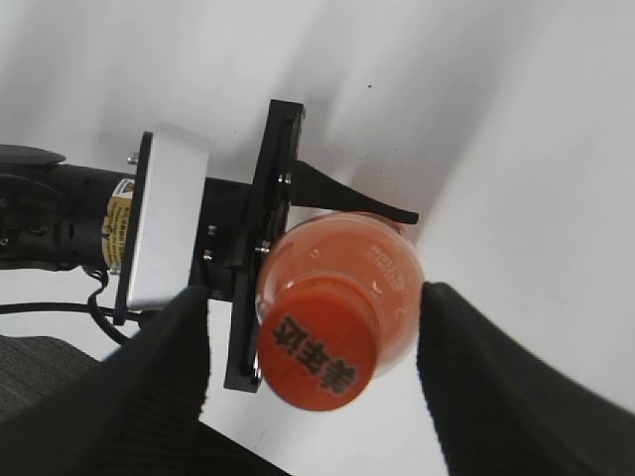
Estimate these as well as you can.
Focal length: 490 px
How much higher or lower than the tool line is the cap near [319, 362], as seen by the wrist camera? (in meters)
Down: 0.004 meters.

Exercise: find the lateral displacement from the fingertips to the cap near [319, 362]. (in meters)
Right: 0.001 meters.

